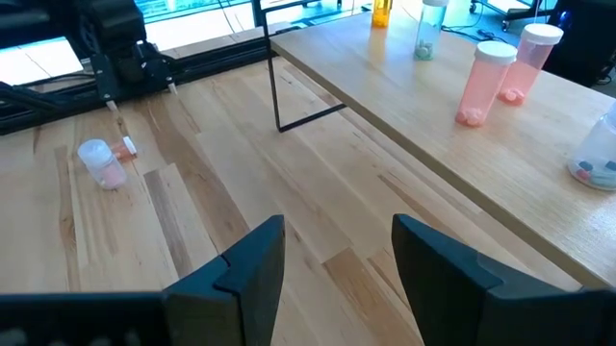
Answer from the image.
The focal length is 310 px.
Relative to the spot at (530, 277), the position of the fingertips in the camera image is higher.
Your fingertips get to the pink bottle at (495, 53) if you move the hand 4.5 in to the right, 2.3 in up and 5.3 in forward.
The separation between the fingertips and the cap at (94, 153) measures 15.4 in.
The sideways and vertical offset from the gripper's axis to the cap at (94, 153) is 11.1 in to the left and 2.1 in down.
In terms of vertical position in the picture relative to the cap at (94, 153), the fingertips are further down.
